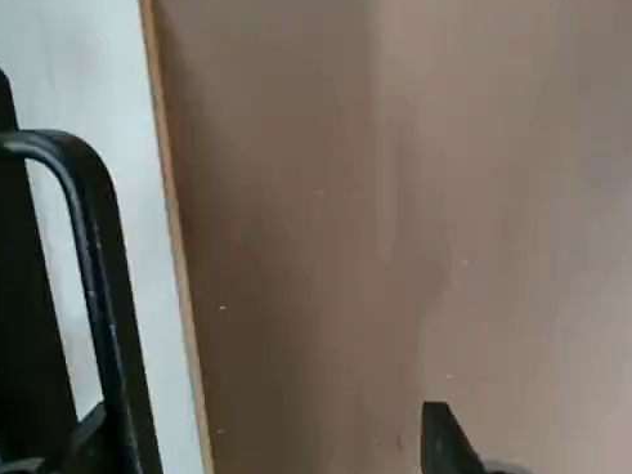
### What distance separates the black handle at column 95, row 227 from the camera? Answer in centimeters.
11.5 cm

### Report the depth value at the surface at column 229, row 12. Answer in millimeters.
253 mm

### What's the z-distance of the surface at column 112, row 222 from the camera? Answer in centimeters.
11.9 cm

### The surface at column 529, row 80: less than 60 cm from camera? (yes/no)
Yes

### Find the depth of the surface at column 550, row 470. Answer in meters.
0.280 m

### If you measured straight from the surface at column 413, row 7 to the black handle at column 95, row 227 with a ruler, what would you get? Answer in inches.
7.6 in

